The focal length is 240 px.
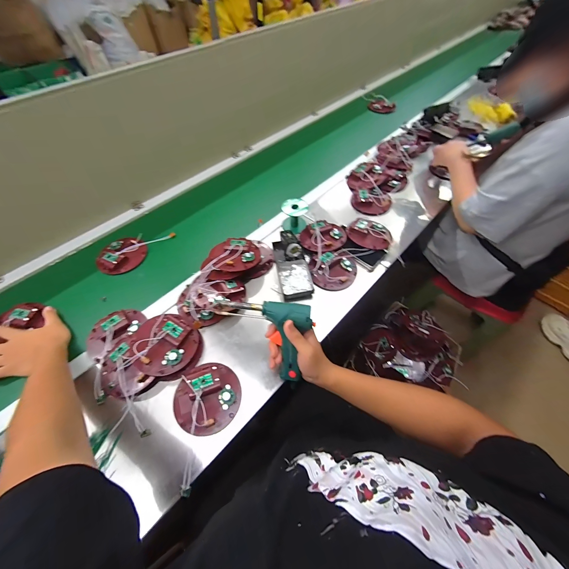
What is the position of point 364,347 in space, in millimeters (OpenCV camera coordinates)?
(289, 229, 883)

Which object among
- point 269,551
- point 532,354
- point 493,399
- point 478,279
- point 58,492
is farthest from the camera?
point 493,399

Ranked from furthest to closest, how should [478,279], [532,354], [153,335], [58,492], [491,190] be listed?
1. [532,354]
2. [478,279]
3. [491,190]
4. [153,335]
5. [58,492]

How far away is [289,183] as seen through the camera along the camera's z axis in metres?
1.14

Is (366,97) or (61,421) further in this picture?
(366,97)

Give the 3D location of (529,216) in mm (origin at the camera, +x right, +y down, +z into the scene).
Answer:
(603, -168, 602)

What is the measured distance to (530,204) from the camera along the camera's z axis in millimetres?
581

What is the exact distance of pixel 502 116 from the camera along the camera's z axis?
1.03 metres

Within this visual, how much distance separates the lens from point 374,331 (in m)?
0.92

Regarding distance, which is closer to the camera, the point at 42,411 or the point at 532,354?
the point at 42,411

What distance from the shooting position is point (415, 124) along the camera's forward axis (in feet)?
3.25

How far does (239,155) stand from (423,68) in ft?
4.47

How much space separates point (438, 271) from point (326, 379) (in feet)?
2.43

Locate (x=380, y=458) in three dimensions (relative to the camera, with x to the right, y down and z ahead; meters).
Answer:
(0.107, 0.193, 0.273)

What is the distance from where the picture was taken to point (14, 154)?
0.70 m

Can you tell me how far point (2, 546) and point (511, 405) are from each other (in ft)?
6.72

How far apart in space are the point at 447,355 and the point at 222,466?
29.66 inches

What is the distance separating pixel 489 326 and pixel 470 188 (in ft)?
3.65

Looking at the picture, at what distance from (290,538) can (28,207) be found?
1041 millimetres

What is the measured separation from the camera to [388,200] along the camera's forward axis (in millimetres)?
738

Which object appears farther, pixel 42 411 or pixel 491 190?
pixel 491 190

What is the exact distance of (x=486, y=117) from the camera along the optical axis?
1.09m

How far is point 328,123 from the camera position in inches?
42.45
